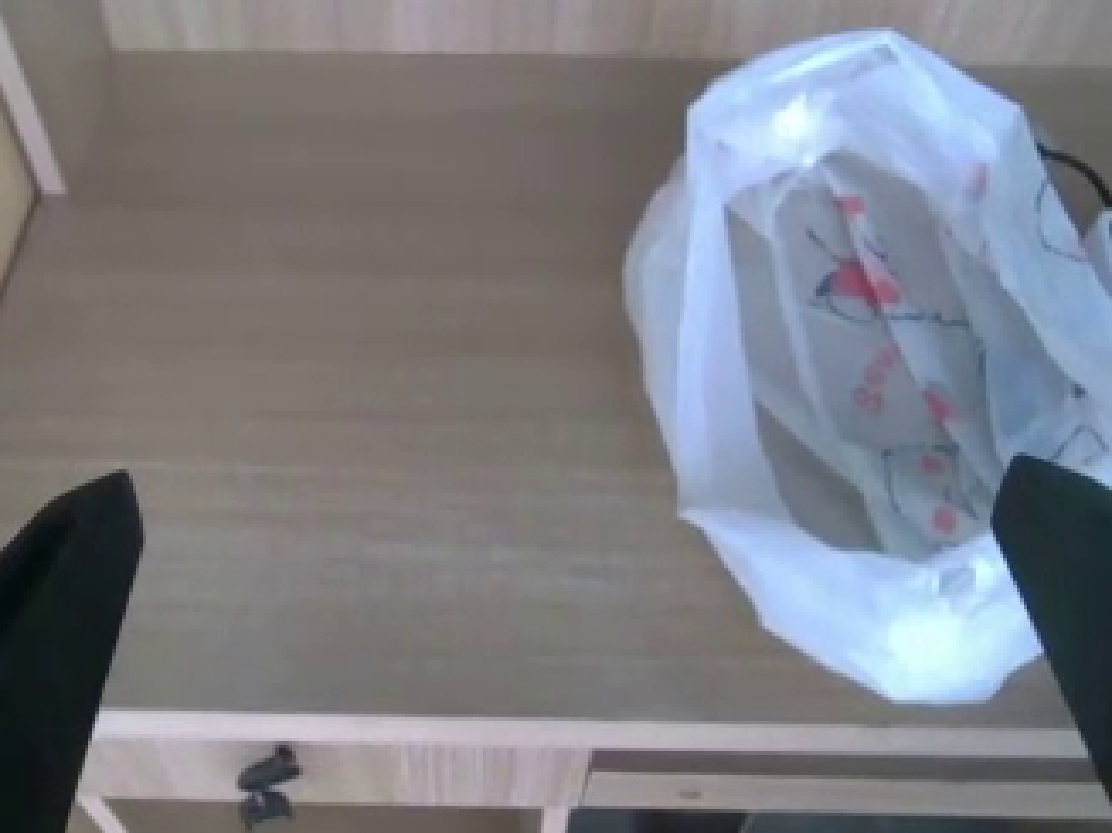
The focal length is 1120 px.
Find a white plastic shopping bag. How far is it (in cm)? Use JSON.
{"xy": [885, 328], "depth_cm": 57.5}
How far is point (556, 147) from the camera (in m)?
0.663
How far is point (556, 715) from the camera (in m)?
0.457
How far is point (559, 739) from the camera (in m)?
0.463
